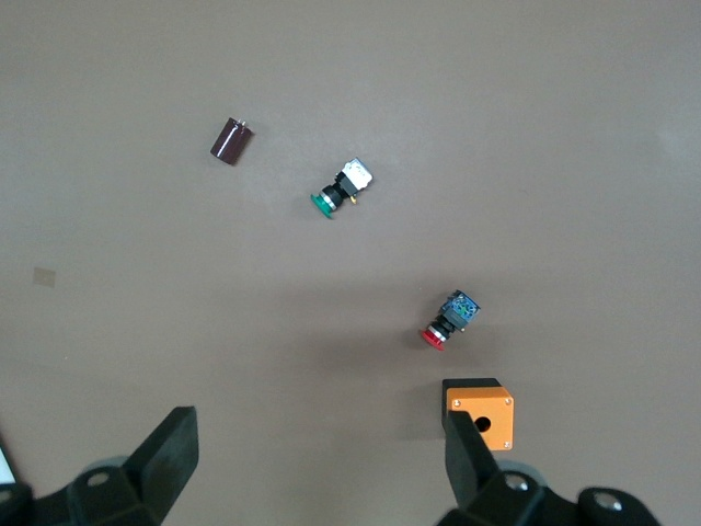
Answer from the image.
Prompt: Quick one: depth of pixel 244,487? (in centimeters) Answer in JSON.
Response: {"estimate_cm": 61.3}

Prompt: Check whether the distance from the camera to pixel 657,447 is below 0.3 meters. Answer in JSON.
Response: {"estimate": false}

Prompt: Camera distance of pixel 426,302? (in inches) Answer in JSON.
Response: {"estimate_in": 22.6}

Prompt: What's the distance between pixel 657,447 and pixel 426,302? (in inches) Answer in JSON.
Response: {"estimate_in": 15.6}

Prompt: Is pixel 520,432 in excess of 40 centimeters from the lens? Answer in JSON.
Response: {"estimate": true}

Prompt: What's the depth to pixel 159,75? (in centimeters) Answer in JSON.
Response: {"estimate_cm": 53.8}

